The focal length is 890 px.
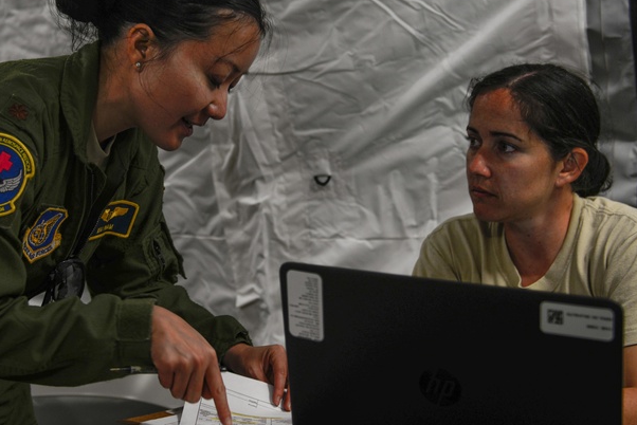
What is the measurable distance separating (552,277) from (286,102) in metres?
0.74

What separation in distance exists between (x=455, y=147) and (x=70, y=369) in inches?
42.8

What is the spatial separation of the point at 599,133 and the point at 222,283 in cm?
92

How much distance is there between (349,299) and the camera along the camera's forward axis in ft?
3.07

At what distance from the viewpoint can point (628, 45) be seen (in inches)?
69.3

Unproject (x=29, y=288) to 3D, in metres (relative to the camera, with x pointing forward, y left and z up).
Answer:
(1.38, 0.46, -0.12)

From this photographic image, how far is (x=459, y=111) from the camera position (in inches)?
75.0

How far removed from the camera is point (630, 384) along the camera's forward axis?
1.40 metres

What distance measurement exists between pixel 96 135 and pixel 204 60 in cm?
22

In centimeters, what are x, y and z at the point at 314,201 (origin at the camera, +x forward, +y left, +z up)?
(203, 1, 3)

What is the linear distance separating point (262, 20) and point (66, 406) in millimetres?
1041

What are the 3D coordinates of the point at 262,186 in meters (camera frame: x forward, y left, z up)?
(2.05, 0.13, 0.06)

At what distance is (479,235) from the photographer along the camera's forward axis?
1693 millimetres

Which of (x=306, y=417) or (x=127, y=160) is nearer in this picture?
(x=306, y=417)

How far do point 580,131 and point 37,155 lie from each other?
957mm

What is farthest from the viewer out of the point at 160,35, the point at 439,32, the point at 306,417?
the point at 439,32

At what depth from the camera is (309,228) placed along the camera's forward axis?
6.69 ft

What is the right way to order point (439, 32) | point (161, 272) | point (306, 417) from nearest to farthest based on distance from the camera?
point (306, 417), point (161, 272), point (439, 32)

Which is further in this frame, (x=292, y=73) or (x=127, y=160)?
(x=292, y=73)

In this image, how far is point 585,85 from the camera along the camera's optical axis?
1668mm

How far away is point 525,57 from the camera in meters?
1.84

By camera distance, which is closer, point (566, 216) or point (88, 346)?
point (88, 346)

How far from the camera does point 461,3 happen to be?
1857mm
